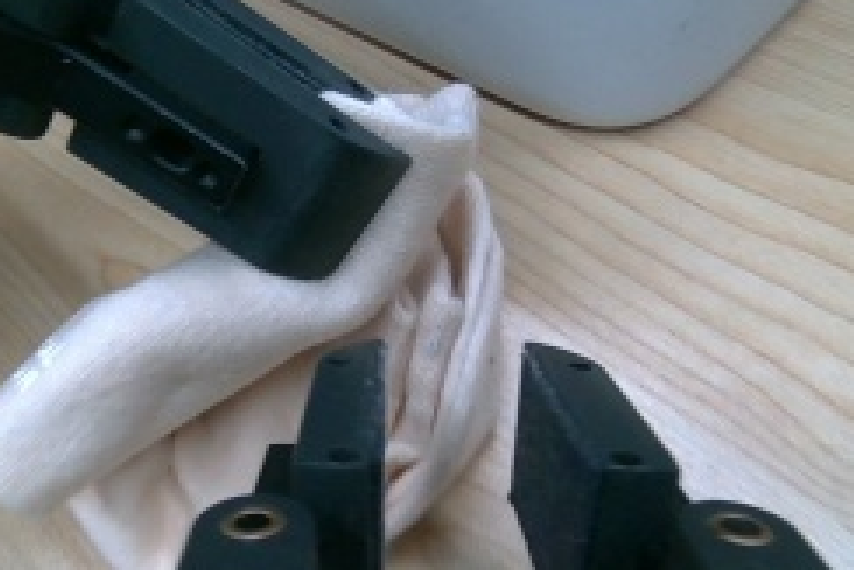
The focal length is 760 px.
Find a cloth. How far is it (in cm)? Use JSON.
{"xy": [131, 424], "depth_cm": 10.5}
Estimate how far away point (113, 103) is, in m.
0.091
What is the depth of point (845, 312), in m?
0.140
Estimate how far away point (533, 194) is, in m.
0.165
